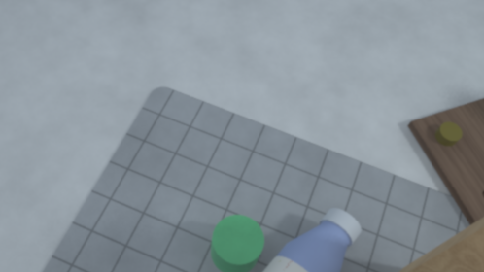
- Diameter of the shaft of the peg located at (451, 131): 2 centimeters
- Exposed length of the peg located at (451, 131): 1 centimeter
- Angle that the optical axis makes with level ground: 59 deg
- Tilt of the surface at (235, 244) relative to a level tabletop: 0 deg
